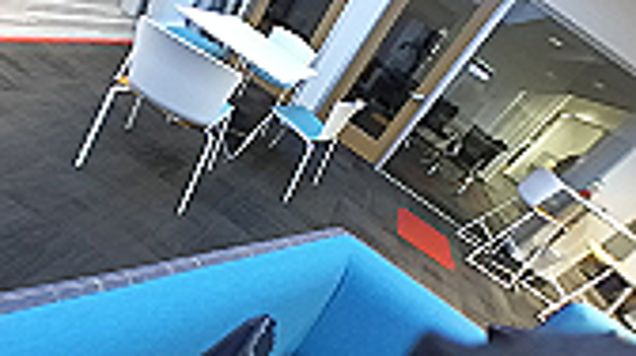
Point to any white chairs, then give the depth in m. column 179, row 81, 1.34 meters
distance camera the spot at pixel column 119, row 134 1.83 meters
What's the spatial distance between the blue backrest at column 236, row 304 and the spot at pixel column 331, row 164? 2.45 meters
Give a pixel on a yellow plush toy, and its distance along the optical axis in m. no yellow plush toy visible
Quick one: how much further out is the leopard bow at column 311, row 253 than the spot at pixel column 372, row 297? not in this picture
